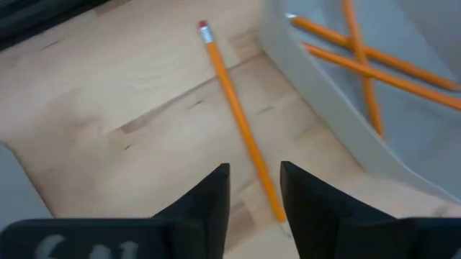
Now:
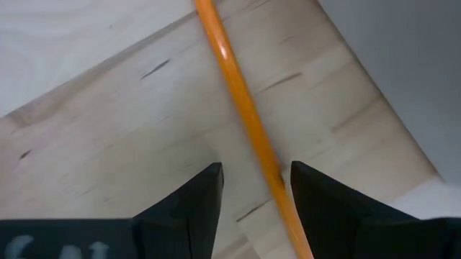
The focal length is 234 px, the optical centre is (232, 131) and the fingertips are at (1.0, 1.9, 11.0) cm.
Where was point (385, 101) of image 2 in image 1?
[322, 122]
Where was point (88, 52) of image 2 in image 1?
[163, 96]
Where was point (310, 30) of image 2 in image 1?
[276, 84]
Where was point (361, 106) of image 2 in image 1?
[308, 124]
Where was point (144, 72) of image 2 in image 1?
[189, 106]
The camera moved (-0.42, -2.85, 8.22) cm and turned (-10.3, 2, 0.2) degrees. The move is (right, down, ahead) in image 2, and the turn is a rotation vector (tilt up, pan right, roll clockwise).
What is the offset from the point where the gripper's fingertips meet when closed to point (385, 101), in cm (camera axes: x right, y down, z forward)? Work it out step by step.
Same point in image 1: (322, 122)
Lens distortion: small
With the camera's turn undone = (322, 122) rotated by (10.3, -2, -0.2) degrees = (315, 79)
Disparity in x = 315 - 385 = -70 px
Pixels from centre = 315 - 232 = 83 px
Depth = (focal length * move right - pixels from centre * move ahead) / disparity = (234 * (-0.42) - 83 * 8.22) / (-70) = (-98.28 - 682.26) / (-70) = -780.54 / (-70) = 11.2 cm
Right of the camera = (x - centre x) * depth / focal length = (385 - 232) * 11.2 / 234 = 7.3 cm
Down from the camera = (y - centre y) * depth / focal length = (101 - 131) * 11.2 / 234 = -1.4 cm
Offset = (right, down, depth) - fingertips = (7.3, -1.4, 11.2) - (1.0, 1.9, 11.0) = (6.3, -3.3, 0.2) cm
Would the fingertips close on that exact spot? no
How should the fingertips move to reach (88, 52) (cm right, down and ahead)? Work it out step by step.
Same point in image 1: (163, 96)
Lens distortion: small
With the camera's turn undone = (163, 96) rotated by (10.3, -2, -0.2) degrees = (150, 51)
Disparity in x = 150 - 88 = 62 px
Pixels from centre = 150 - 232 = -82 px
Depth = (focal length * move right - pixels from centre * move ahead) / disparity = (234 * (-0.42) - (-82) * 8.22) / 62 = (-98.28 - (-674.04)) / 62 = 575.76 / 62 = 9.3 cm
Right of the camera = (x - centre x) * depth / focal length = (88 - 232) * 9.3 / 234 = -5.7 cm
Down from the camera = (y - centre y) * depth / focal length = (52 - 131) * 9.3 / 234 = -3.1 cm
Offset = (right, down, depth) - fingertips = (-5.7, -3.1, 9.3) - (1.0, 1.9, 11.0) = (-6.7, -5.0, -1.7) cm
Would the fingertips close on that exact spot? no
